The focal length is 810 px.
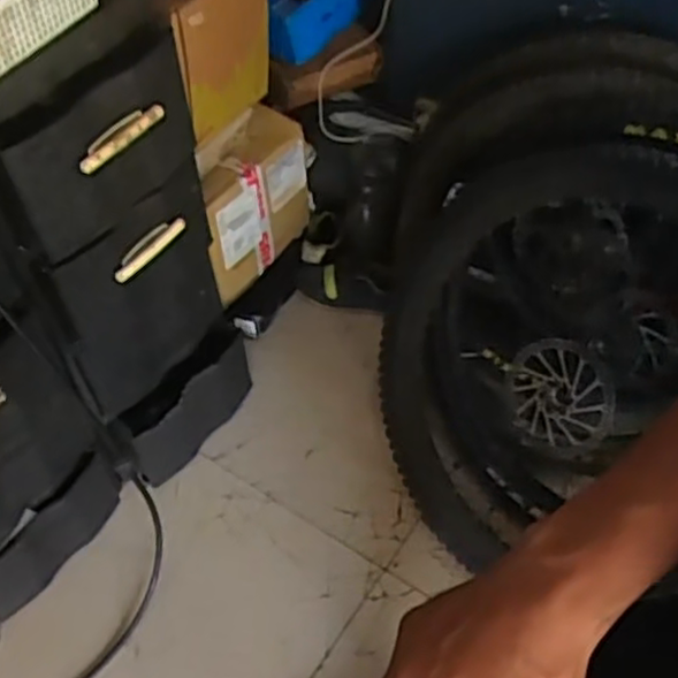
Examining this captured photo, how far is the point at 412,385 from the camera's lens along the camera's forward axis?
1483 mm

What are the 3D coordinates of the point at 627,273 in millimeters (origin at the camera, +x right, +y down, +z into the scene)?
(486, -110, 1417)

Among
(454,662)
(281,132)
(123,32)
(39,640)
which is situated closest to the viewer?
(454,662)

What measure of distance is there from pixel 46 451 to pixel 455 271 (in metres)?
0.738

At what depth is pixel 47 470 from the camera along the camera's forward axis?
1269 millimetres

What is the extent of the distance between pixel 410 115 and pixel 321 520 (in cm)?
85.1

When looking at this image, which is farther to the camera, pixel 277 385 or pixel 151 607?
pixel 277 385

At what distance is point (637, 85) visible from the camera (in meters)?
1.230

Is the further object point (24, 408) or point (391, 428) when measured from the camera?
point (391, 428)

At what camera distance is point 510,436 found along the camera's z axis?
1477 mm

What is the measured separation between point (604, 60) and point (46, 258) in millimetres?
881

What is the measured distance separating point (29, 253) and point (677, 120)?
2.920 feet

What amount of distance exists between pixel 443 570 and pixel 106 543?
606 mm

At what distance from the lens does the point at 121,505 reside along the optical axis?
4.826ft

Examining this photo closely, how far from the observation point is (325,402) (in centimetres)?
165.6

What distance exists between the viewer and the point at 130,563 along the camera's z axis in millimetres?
1455

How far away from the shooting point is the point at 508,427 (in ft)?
4.920

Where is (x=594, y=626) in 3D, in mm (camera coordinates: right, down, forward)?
(119, 135, 388)

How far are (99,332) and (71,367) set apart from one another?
71mm

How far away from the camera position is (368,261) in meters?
1.799

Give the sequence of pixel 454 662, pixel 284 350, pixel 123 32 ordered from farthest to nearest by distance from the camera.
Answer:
pixel 284 350 > pixel 123 32 > pixel 454 662

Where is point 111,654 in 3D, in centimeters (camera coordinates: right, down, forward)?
(-37.8, 52.3, 131.3)

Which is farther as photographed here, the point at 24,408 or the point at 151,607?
the point at 151,607
